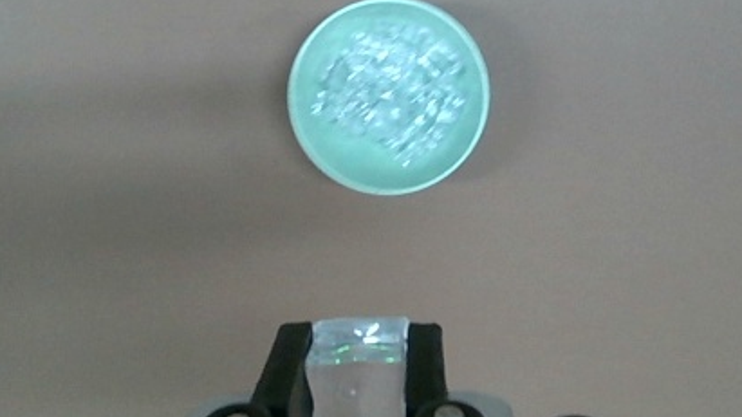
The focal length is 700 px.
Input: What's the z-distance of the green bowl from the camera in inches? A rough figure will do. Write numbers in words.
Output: nineteen inches
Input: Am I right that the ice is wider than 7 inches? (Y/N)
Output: N
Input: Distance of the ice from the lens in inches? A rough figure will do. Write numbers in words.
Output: twenty inches
